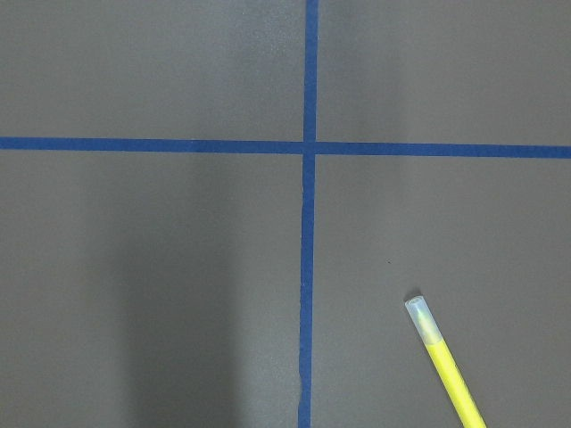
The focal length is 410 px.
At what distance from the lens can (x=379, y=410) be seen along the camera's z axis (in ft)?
1.087

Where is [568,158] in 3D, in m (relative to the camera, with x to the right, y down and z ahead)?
(0.231, -0.044, 0.334)

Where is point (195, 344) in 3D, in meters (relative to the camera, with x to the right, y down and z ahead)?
(-0.072, 0.106, 0.330)

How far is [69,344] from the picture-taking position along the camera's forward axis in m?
0.329

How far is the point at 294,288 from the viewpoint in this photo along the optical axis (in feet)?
1.087

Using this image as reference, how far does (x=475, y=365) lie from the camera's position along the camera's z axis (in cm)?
33.3

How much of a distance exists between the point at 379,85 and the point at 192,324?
0.803 feet

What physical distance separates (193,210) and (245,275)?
67mm

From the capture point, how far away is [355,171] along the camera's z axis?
0.333 meters

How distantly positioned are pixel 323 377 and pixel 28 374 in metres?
0.237

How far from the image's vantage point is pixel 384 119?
333mm

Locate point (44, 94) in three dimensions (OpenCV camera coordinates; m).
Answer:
(-0.194, -0.095, 0.330)

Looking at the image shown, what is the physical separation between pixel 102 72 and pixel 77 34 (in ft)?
0.122

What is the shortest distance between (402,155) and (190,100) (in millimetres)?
177

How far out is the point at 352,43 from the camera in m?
0.333

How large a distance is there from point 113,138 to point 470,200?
0.292 meters

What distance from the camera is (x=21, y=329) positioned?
329 millimetres

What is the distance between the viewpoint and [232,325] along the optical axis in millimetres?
331
